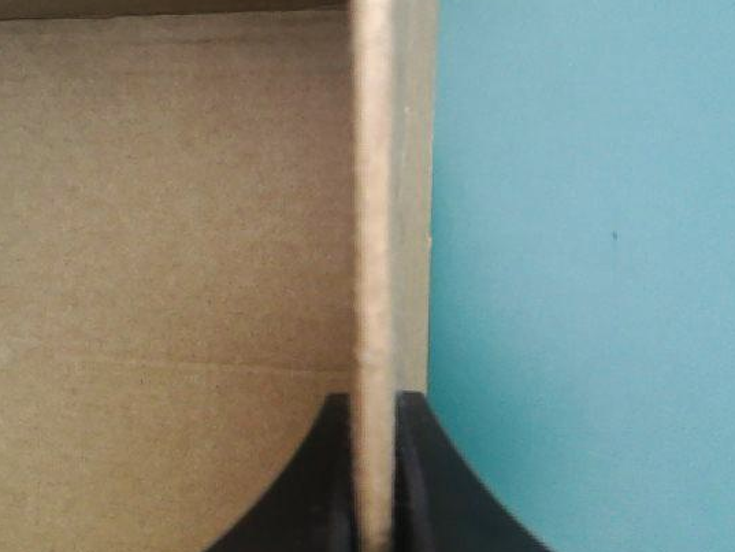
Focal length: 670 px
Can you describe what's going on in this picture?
A dark two-fingered gripper is positioned with one finger on each side of an upright brown cardboard wall. To the left is the inside of what looks like a cardboard box or tray, and to the right is a plain blue-green surface.

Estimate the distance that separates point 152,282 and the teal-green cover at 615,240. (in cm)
16.2

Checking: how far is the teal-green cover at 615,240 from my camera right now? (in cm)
24.5

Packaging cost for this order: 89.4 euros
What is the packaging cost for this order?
89.4 euros

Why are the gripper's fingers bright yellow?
They aren't; they're black.

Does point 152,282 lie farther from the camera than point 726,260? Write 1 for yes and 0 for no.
0

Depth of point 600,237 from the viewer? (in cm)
24.6

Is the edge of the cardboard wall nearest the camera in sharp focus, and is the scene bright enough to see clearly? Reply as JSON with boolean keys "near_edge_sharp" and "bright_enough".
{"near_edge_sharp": false, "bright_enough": true}

